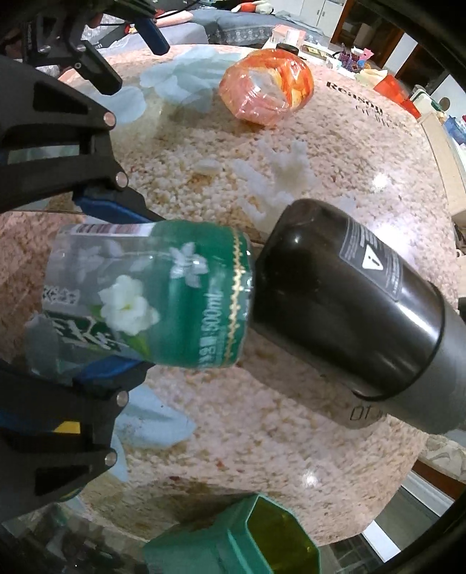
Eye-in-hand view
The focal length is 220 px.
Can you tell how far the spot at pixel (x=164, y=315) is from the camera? Looks like 6.3 centimetres.
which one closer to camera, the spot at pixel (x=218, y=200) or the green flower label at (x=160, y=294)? Looks like the green flower label at (x=160, y=294).
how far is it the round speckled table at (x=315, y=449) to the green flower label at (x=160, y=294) Around 14.4 centimetres, point to point.
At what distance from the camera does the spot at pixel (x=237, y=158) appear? 13.8 centimetres.
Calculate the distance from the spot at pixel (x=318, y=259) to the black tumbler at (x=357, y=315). roughly 2.3 centimetres
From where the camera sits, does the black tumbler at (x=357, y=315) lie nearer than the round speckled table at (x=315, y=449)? Yes
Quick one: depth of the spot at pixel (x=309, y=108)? It's about 15.0 centimetres away.
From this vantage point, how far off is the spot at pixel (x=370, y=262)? Maybe 6.1 centimetres.
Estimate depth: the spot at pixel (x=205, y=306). Roughly 6.4 centimetres.
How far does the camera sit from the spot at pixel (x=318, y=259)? Depth: 6.4 centimetres.
